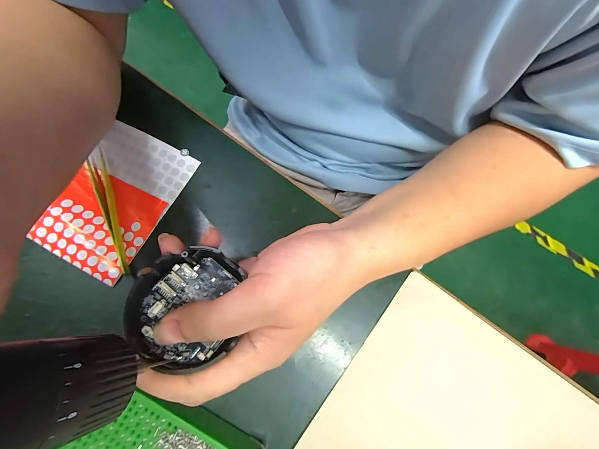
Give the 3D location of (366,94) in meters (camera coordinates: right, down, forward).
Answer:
(0.069, -0.135, 0.288)

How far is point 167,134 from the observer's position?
267 millimetres

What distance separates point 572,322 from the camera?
0.925 meters

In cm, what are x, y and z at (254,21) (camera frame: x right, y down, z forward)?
(-3.7, -16.8, 22.9)

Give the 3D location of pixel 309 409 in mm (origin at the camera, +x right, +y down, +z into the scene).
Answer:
(7, 132, 198)

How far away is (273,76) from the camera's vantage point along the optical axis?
0.908ft

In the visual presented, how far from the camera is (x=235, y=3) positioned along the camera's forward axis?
0.214 metres

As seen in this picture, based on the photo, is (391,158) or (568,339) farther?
(568,339)

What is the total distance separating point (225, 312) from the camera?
5.73 inches

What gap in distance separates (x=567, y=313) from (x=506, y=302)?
217mm

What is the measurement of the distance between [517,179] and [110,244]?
330mm

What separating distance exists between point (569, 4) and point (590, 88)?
2.56 inches

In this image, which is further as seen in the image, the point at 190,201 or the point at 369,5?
the point at 190,201

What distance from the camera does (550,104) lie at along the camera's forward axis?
0.650 ft

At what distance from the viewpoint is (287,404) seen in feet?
0.657

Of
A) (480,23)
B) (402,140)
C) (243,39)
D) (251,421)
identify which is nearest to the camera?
(480,23)

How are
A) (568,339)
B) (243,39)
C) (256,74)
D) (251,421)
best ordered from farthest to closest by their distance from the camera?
(568,339) → (256,74) → (243,39) → (251,421)

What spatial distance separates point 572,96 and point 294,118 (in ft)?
0.775

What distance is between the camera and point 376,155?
1.099ft

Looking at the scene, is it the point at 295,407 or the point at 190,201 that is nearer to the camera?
the point at 295,407

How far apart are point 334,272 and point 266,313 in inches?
1.74

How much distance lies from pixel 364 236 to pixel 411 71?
0.165 m

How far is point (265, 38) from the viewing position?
0.244m
